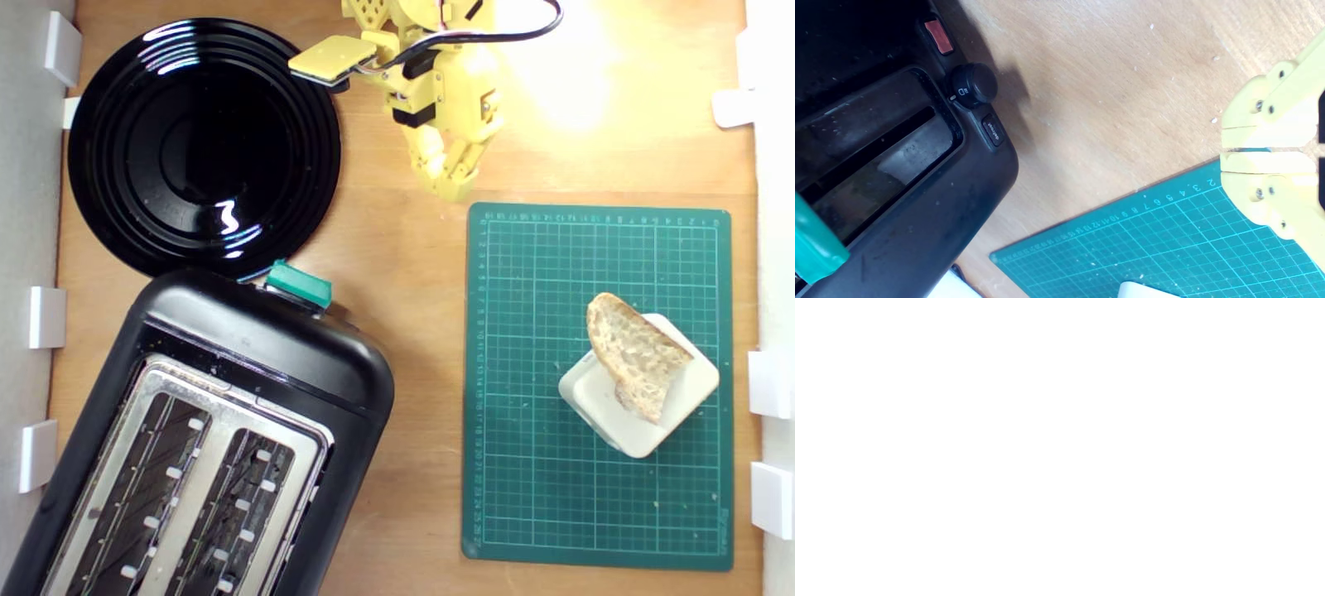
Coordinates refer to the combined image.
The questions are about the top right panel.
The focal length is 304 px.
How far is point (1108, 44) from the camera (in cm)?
25.9
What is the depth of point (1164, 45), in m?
0.242
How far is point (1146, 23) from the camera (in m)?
0.239
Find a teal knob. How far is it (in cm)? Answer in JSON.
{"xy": [815, 244], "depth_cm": 13.9}
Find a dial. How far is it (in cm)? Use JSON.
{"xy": [974, 85], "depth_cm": 25.3}
